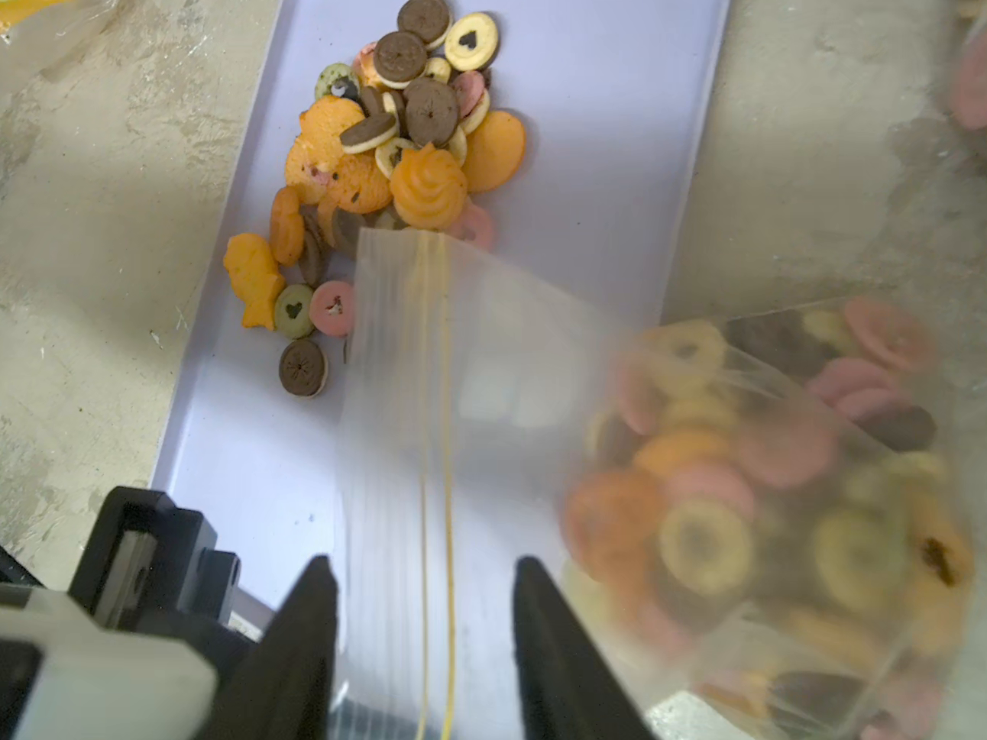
left or right of the gripper, the tray near (602, 35)?
=> Right.
Does the TCP fall short of the tray near (602, 35) after 50 cm along its heading? Write 1 for yes and 0 for no.
=> 0
